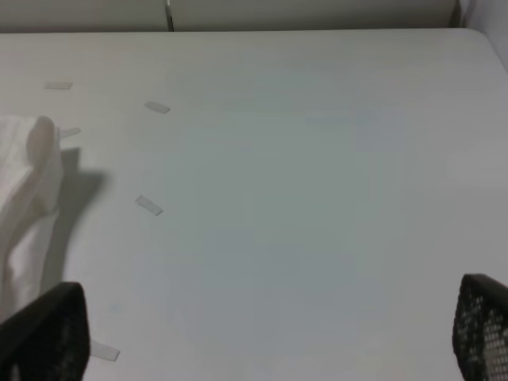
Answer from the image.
State whether the shirt seen at (25,198) appears left or right of the gripper. Answer: left
How much approach distance remains between the fingertips and the shirt seen at (25,198), in millimeters? Answer: roughly 289 mm
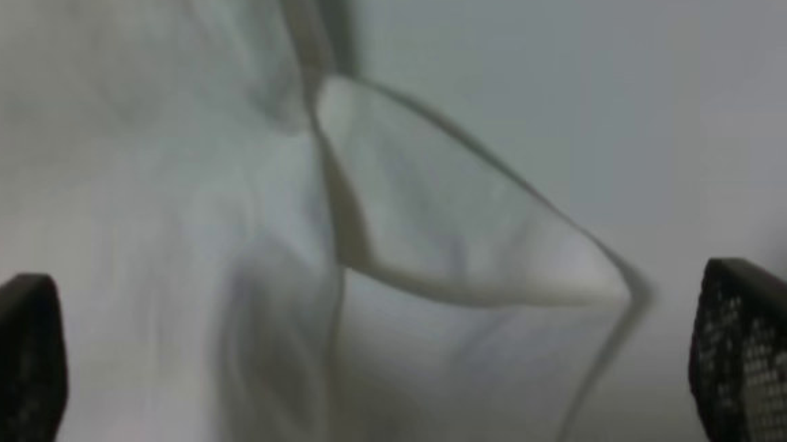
State whether the fabric seen at (123,131) appears left or right of the gripper. Answer: left
How much approach distance remains between the fingertips and the fabric seen at (123,131), in millimeters? Answer: roughly 63 mm
